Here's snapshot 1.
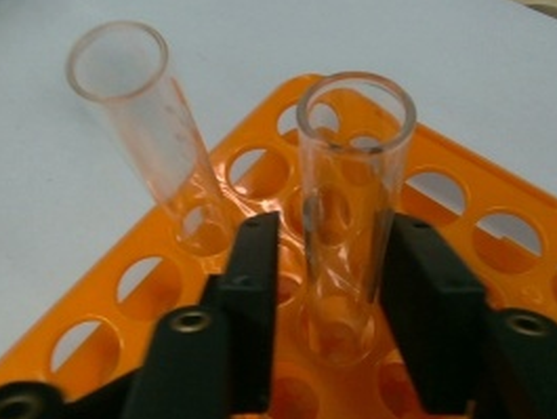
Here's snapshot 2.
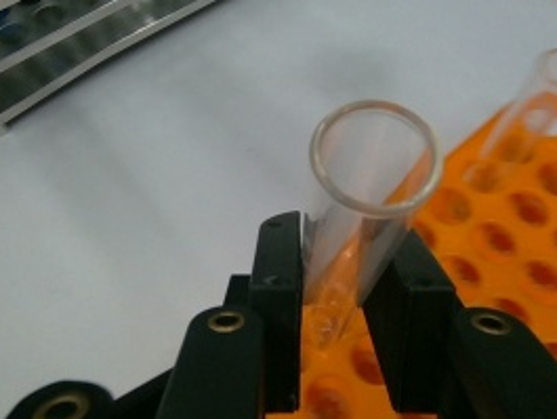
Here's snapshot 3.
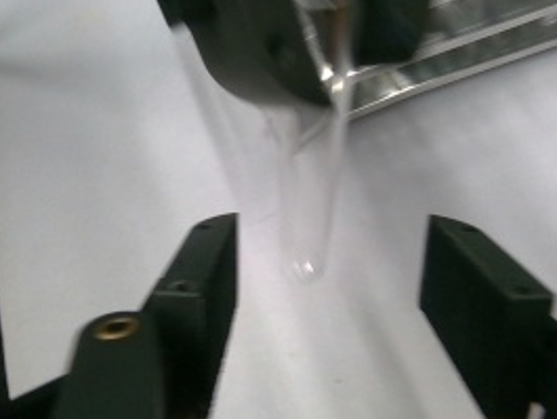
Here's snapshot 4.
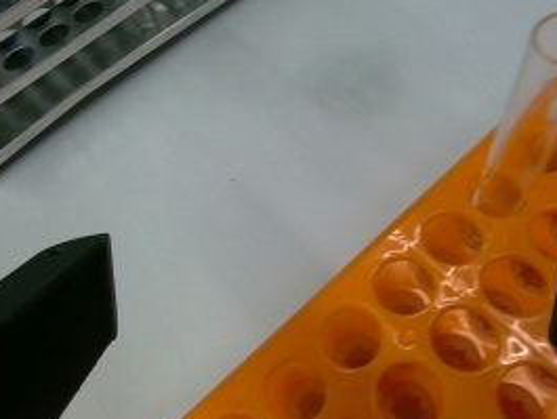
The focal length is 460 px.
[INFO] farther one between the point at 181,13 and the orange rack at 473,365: the point at 181,13
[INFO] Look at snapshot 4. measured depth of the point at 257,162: 236 mm
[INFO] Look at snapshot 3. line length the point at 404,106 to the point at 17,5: 261 mm
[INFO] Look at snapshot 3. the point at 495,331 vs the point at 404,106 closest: the point at 495,331
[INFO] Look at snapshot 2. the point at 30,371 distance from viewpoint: 210 mm
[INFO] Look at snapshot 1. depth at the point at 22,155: 204 mm
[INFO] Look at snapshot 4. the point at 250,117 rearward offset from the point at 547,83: 159 mm
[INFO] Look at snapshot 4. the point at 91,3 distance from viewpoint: 262 mm
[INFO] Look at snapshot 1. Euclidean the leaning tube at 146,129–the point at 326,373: 69 mm
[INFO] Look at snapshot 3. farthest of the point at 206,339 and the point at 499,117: the point at 499,117
